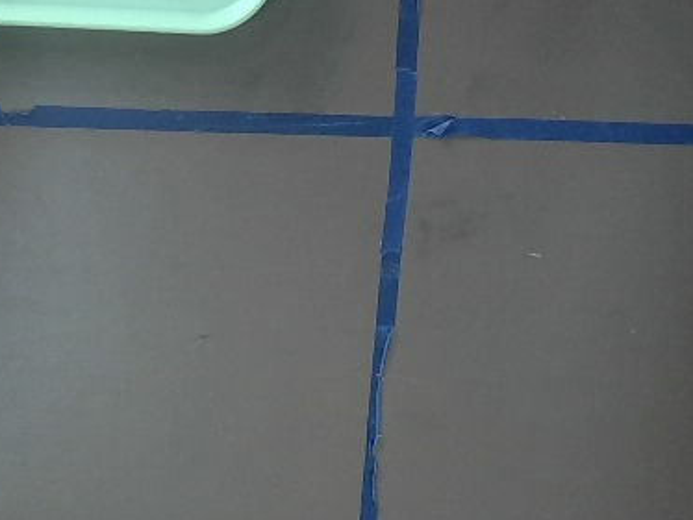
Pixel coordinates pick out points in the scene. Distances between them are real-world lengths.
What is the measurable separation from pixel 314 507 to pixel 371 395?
72 mm

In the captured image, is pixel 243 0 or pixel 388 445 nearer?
pixel 243 0

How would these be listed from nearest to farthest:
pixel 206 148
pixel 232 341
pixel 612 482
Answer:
pixel 206 148 → pixel 232 341 → pixel 612 482

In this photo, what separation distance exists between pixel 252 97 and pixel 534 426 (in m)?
0.227

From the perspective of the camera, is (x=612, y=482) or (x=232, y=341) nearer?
(x=232, y=341)

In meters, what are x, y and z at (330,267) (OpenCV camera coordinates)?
(-0.008, 0.004, 0.428)

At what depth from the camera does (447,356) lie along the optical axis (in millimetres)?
448

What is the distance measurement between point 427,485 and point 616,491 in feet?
0.342

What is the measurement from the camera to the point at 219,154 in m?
0.407

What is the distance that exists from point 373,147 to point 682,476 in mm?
251

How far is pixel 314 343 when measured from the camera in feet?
1.436

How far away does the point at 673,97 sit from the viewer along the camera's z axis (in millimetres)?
425

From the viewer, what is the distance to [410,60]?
0.406m

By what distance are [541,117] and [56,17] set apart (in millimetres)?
227

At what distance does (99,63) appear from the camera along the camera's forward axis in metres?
0.389

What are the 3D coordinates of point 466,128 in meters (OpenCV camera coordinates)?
(0.056, -0.062, 0.417)

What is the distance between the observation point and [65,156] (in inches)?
15.70

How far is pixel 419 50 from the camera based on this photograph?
40.5cm

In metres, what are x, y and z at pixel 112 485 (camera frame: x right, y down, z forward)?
(-0.125, 0.121, 0.446)

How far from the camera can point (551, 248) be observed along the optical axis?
0.438 metres

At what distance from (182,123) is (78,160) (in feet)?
0.172

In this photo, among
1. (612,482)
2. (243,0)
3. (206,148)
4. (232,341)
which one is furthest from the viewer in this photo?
(612,482)

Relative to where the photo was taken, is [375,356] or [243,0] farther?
[375,356]
